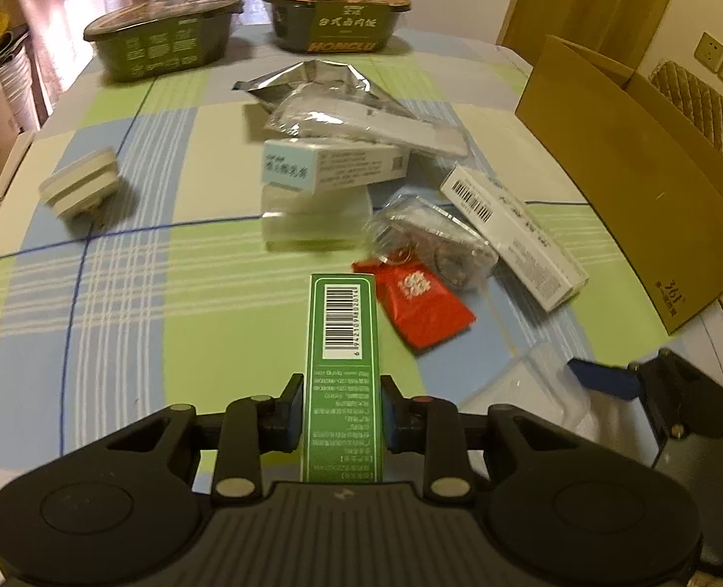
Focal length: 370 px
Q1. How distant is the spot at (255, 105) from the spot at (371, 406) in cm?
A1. 32.9 centimetres

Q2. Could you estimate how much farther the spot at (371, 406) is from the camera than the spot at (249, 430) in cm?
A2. 4.6 centimetres

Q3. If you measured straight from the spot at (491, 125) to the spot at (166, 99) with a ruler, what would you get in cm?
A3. 37.5 centimetres

